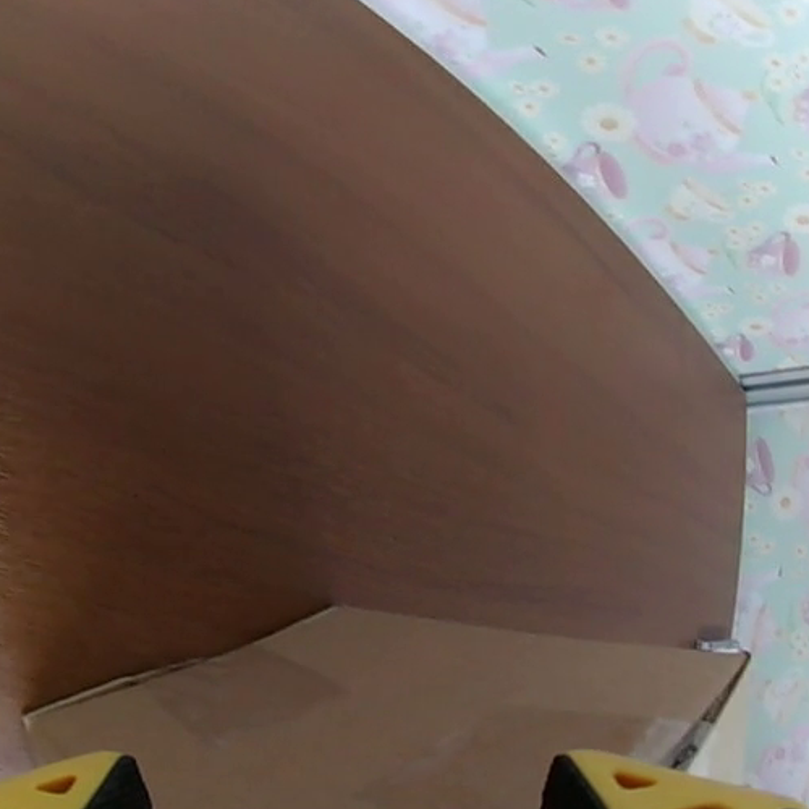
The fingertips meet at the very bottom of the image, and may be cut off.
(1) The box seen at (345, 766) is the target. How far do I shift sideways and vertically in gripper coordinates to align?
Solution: Left 0.003 metres, then down 0.037 metres.
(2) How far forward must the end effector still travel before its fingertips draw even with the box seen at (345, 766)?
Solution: Approx. 0.029 metres.
